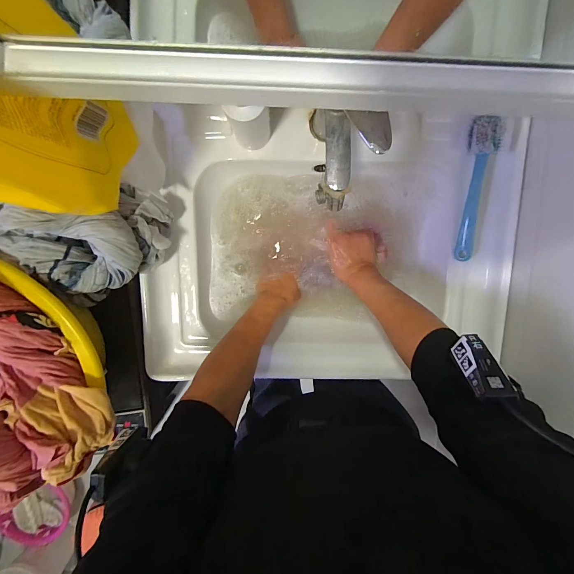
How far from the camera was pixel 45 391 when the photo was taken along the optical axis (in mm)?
365

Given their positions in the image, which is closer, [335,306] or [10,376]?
[10,376]

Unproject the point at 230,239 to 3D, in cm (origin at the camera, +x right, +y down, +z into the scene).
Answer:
(-10.4, -8.8, 54.6)

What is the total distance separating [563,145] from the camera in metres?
0.39

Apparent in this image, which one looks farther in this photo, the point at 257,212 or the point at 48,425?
the point at 257,212

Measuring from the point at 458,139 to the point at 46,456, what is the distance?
0.69m

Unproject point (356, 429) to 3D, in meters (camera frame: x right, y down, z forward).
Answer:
(0.102, 0.211, 0.452)

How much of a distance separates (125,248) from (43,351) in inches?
6.09

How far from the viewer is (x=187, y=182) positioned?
48.9cm

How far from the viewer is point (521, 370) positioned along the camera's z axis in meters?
0.46

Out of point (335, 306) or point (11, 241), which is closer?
point (11, 241)

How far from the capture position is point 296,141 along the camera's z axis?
48.9 centimetres

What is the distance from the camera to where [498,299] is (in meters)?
0.49

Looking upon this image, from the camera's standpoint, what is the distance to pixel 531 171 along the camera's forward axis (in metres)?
0.44

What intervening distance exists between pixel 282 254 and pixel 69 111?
352 mm

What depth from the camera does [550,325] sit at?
1.351 ft

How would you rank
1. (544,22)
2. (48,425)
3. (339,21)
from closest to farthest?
(48,425), (544,22), (339,21)

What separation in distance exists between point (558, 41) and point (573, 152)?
161 mm

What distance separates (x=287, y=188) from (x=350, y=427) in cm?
40.8

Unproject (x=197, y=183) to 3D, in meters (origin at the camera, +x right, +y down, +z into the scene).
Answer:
(-0.149, -0.172, 0.489)

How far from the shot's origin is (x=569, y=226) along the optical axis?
385mm

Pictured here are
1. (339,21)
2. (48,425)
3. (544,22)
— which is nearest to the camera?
(48,425)

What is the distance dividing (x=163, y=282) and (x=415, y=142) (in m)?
0.47
